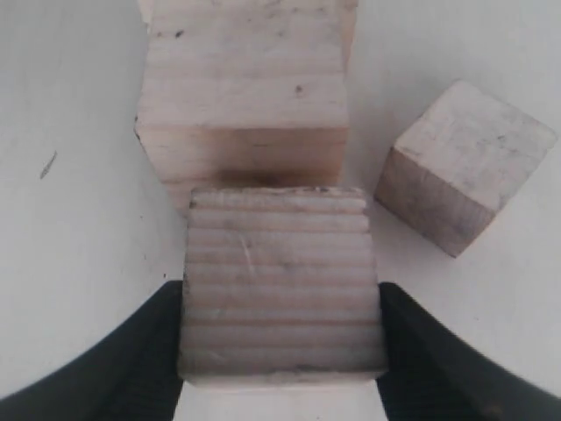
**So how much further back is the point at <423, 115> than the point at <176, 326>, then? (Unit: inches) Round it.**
2

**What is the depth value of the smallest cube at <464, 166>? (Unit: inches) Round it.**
5

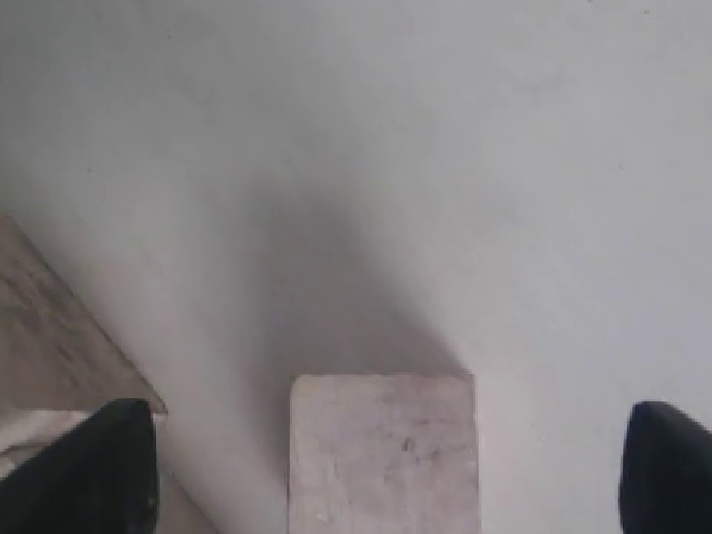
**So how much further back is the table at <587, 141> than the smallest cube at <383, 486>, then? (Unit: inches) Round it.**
2

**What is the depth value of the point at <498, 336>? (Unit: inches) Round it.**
7

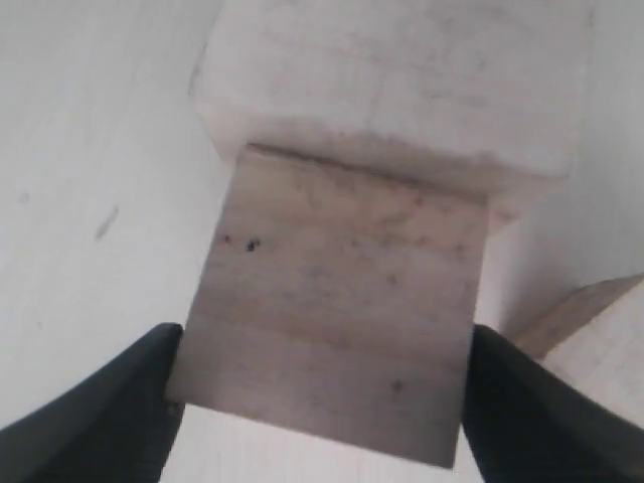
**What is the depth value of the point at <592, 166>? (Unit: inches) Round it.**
7

